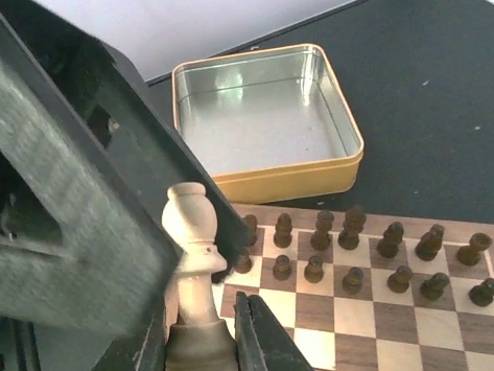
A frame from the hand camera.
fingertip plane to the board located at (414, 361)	142 millimetres
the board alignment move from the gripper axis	162 millimetres right and 182 millimetres down
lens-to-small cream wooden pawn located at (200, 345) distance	80 millimetres
